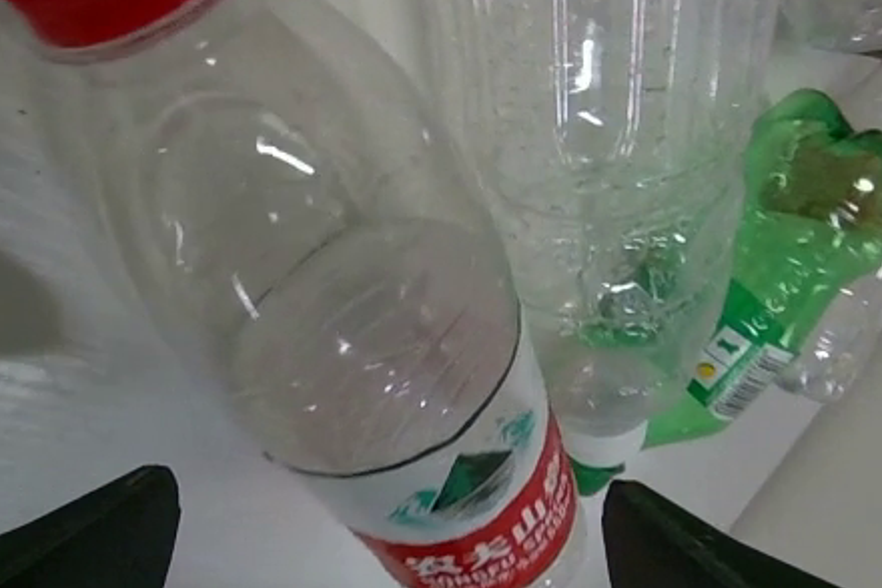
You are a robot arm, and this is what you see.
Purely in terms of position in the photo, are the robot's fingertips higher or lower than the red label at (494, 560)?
In the photo, the robot's fingertips appear higher than the red label at (494, 560).
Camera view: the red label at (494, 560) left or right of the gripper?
Right, as far as I can tell.
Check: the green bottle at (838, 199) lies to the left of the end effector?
No
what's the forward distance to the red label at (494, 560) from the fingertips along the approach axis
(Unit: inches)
Something like 0.4 in.
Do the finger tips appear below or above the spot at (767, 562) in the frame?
The finger tips appear above the spot at (767, 562) in the frame.
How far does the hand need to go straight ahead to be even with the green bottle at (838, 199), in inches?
Around 4.8 in to go.
